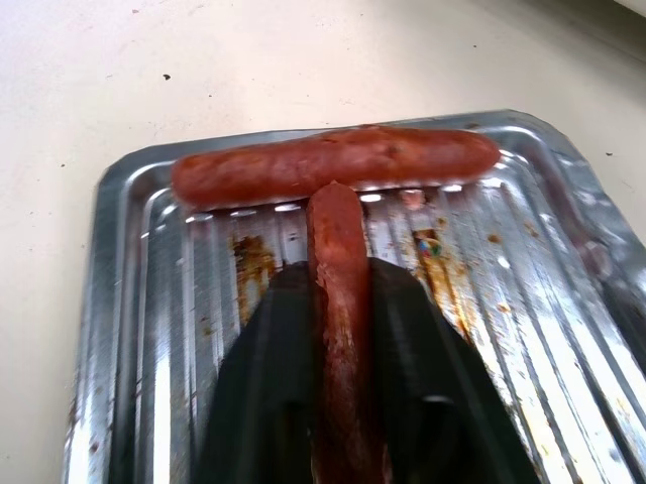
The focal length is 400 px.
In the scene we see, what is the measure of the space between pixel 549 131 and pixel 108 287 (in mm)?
148

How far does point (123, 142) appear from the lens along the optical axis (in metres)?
0.145

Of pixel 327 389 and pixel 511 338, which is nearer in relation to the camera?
pixel 327 389

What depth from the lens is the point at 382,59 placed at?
172 mm

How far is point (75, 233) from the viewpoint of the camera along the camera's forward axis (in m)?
0.125

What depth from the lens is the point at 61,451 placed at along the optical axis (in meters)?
0.092

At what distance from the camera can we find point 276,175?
0.376 ft

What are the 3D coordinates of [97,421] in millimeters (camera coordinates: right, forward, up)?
(-50, 89, -41)

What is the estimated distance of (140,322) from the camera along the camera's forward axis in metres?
0.108

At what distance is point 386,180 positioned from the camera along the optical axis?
0.392ft

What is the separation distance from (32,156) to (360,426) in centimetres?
14.7

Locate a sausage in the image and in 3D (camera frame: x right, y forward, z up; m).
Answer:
(338, 303), at (0.004, 0.082, -0.013)

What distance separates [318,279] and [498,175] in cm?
8.3

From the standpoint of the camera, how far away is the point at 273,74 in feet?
0.549

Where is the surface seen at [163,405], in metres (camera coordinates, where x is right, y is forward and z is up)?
(-0.038, 0.096, -0.040)

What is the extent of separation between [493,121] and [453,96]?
0.029m

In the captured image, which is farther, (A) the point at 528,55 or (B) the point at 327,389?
(A) the point at 528,55

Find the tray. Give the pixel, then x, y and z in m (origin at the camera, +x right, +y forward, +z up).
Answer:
(131, 334), at (-0.049, 0.104, -0.025)

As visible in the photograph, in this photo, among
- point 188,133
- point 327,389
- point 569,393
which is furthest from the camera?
point 188,133
